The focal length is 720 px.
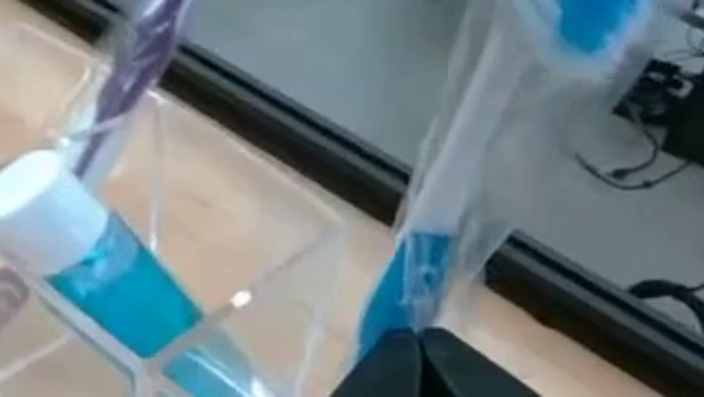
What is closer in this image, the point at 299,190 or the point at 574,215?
the point at 299,190

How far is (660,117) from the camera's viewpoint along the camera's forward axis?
2.255 m

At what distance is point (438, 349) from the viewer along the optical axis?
3.75 inches

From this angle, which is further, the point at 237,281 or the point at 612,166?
the point at 612,166

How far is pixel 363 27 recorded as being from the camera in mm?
2308

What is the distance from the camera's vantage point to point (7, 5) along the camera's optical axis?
0.378m

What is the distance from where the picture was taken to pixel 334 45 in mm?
2173

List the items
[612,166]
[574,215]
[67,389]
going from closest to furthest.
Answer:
[67,389]
[574,215]
[612,166]

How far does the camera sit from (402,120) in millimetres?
1941

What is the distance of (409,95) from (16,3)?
5.633 feet

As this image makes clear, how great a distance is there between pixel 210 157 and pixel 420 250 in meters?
0.220

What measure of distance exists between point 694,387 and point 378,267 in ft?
0.414

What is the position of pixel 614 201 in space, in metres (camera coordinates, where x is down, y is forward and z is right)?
(0.010, 1.872, 0.684)

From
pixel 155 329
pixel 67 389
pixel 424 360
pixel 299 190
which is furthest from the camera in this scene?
pixel 299 190

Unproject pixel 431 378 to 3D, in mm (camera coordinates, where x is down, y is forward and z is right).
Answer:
(22, 87, 10)

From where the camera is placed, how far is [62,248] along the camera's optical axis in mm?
161

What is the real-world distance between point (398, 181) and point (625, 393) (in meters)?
0.122

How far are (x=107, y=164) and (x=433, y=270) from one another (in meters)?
0.130

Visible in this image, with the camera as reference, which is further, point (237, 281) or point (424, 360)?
point (237, 281)

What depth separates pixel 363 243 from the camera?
11.65 inches

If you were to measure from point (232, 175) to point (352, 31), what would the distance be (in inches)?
79.95

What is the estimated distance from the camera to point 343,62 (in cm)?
211.5

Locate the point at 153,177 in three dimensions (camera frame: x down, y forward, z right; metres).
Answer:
(-0.009, 0.299, -0.083)
